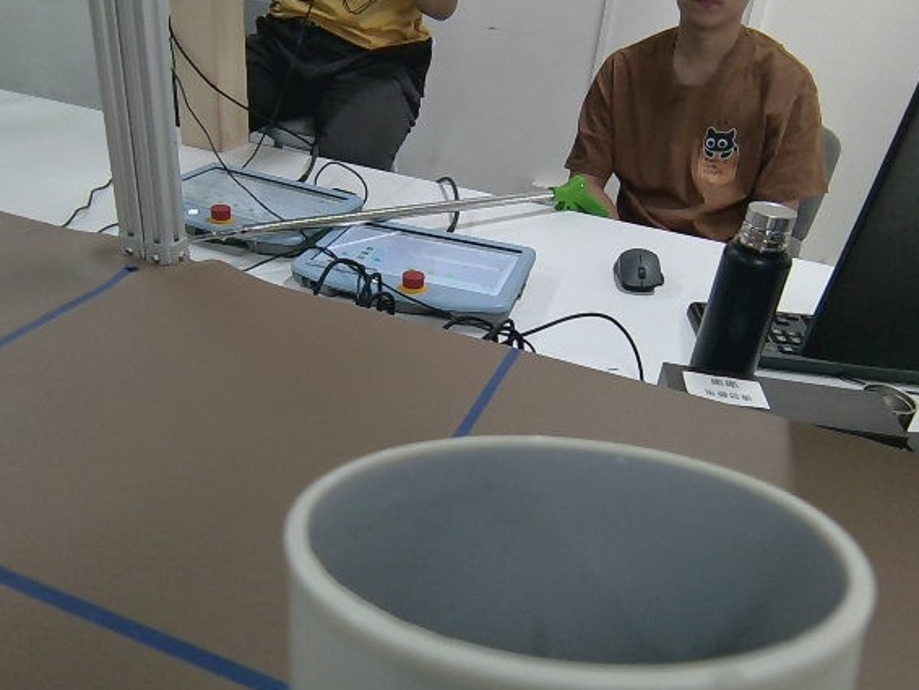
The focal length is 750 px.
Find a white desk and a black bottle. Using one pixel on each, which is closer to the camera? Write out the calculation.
White desk: at (603, 304), depth: about 105.2 cm
Black bottle: at (742, 309), depth: about 79.0 cm
Depths: 79.0 < 105.2
Closer: black bottle
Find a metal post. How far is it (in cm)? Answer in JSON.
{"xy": [140, 104], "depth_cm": 70.5}
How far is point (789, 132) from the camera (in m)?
1.462
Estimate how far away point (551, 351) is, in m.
0.929
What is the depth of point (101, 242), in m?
0.824
